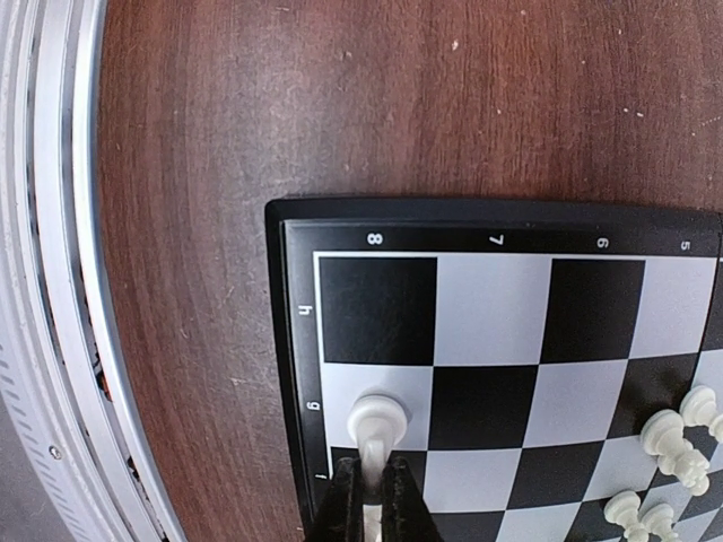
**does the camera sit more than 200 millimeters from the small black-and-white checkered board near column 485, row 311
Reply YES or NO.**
NO

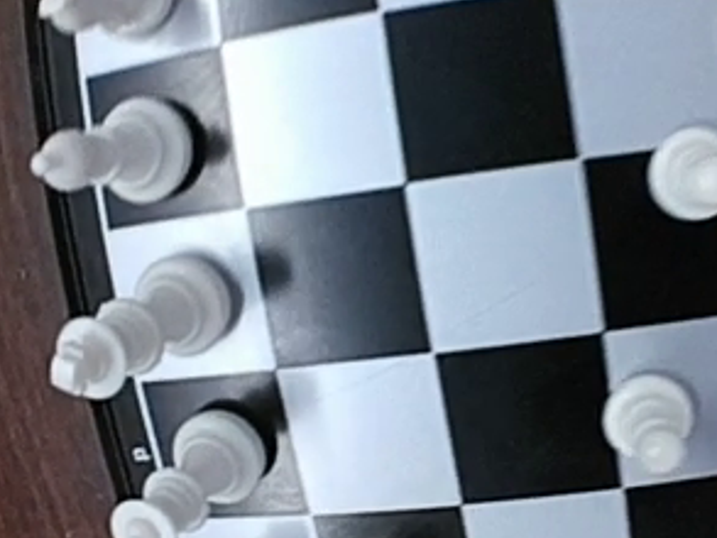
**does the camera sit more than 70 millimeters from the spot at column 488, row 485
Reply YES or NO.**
YES

